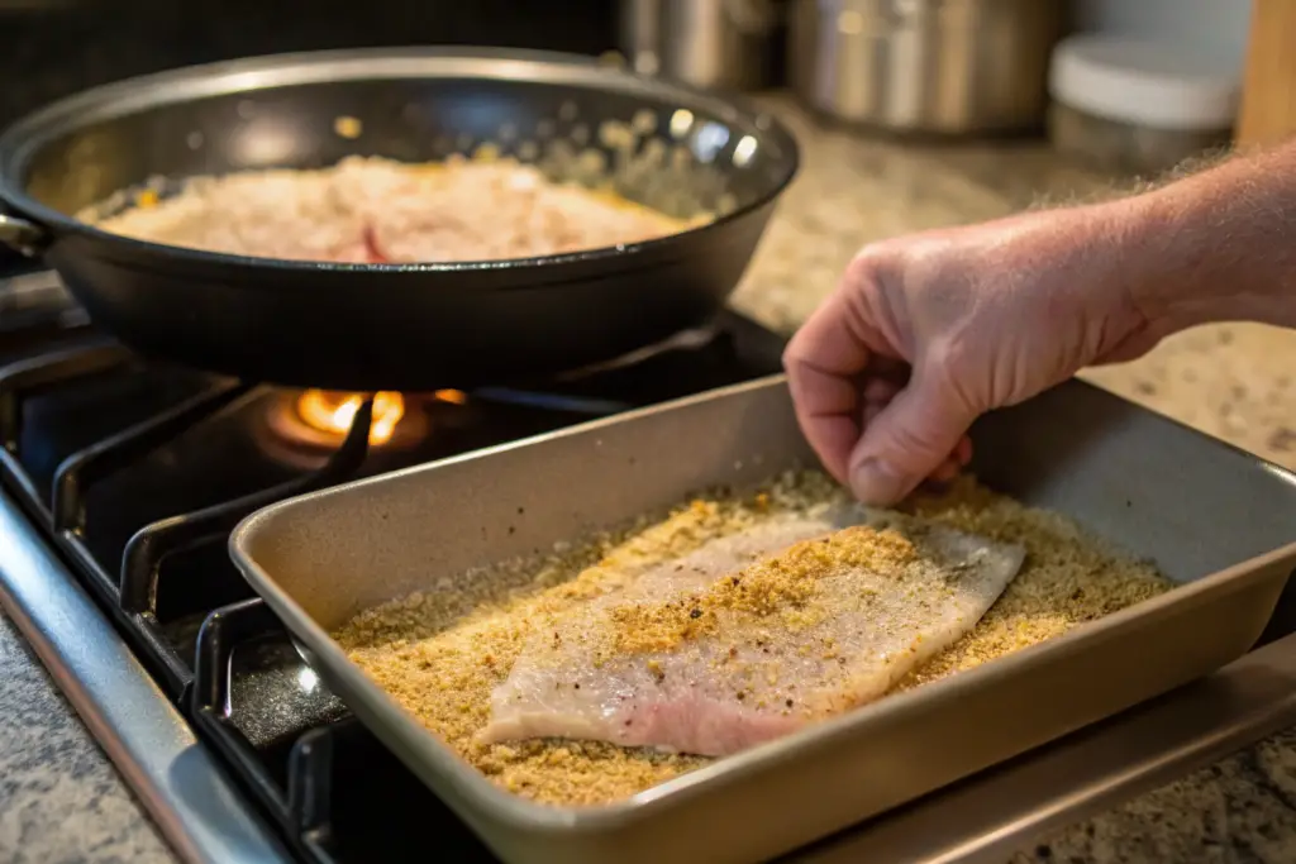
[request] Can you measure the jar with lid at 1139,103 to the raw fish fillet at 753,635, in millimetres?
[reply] About 541 millimetres.
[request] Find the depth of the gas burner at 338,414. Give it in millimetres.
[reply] About 850 millimetres.
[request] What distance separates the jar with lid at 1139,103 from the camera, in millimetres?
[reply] About 1087 millimetres.
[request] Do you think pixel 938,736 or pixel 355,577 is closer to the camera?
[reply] Pixel 938,736.
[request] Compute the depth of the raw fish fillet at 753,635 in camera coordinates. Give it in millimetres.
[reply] About 652 millimetres.
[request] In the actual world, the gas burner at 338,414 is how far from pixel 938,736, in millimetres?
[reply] About 344 millimetres.
